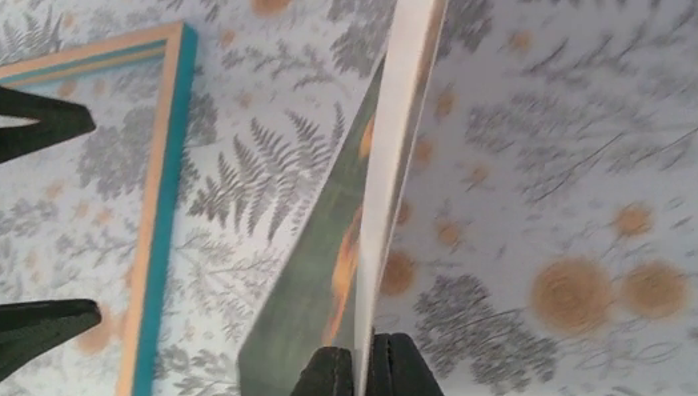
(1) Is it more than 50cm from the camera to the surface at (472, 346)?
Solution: nope
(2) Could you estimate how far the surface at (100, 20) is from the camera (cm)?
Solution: The camera is 55.6cm from the surface at (100, 20).
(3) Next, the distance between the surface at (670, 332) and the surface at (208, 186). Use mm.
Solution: Best guess: 321mm.
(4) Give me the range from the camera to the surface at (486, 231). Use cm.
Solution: The surface at (486, 231) sits about 34.5cm away.
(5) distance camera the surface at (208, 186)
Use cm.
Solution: Roughly 44.4cm from the viewpoint.
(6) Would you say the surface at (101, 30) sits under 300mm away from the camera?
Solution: nope
